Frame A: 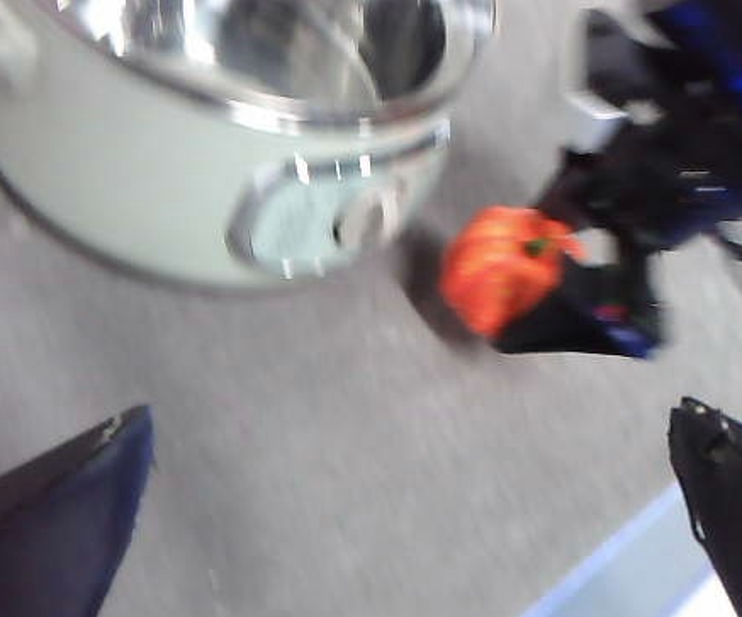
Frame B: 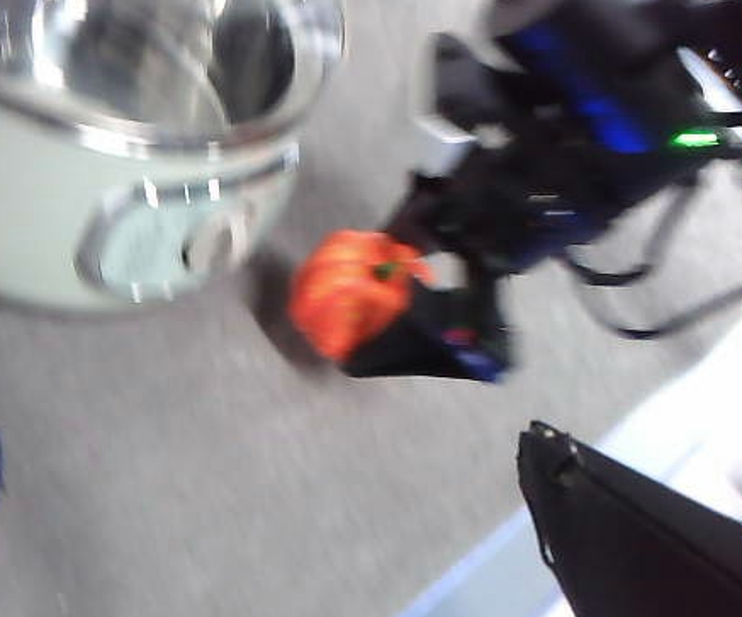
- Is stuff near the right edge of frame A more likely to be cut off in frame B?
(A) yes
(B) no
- B
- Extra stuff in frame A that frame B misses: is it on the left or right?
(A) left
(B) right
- A
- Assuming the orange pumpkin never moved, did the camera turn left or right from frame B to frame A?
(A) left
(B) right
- A
